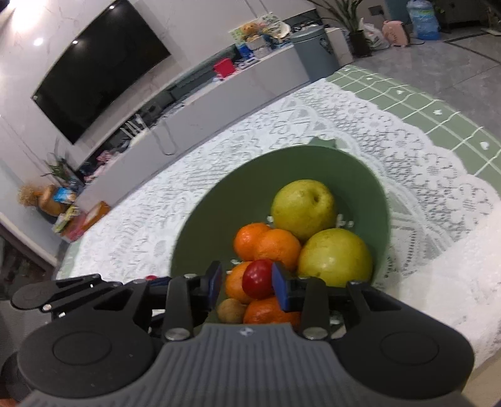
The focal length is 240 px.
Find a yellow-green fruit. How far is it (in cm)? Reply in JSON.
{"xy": [303, 208], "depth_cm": 20.3}
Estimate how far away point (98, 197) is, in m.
1.92
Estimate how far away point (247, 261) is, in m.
0.23
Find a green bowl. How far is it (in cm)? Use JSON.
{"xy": [240, 199], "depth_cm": 26.5}
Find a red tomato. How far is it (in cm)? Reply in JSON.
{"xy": [254, 290], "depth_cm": 15.2}
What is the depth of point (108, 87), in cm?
145.4
